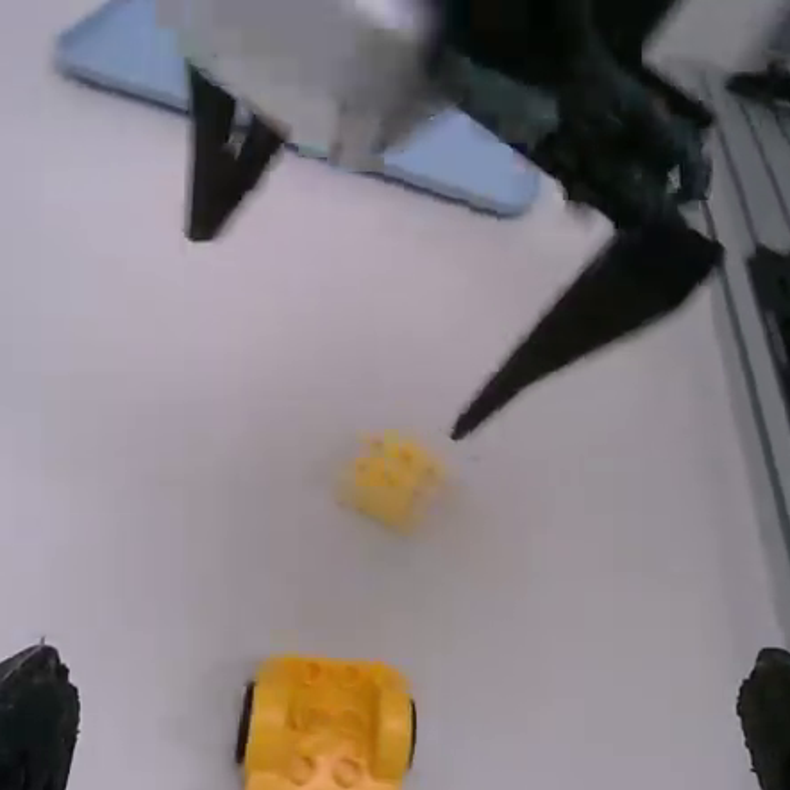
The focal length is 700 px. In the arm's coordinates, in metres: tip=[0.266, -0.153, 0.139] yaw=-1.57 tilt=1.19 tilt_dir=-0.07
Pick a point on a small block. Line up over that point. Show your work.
Small block: at (394, 478)
Spot straight below the gripper: below the image
Gap right in the image ~ 0.026 m
Gap up in the image ~ 0.162 m
Image right, in the arm's axes = (cos(yaw), sin(yaw)) = (cos(-1.57), sin(-1.57)) = (0.001, -1.000)
Image up, in the arm's axes = (-sin(yaw), cos(yaw)) = (1.000, 0.001)
Move = gap right * image right + gap up * image up = 0.026 * (0.001, -1.000) + 0.162 * (1.000, 0.001) = (0.162, -0.026) m
New position = tip + move = (0.266, -0.153) + (0.162, -0.026) = (0.428, -0.179) m
Distance to move = sqrt(0.162**2 + (-0.026)**2) = 0.164 m
Already lined up (within 0.02 m)? 0.164 >= 0.02, so no
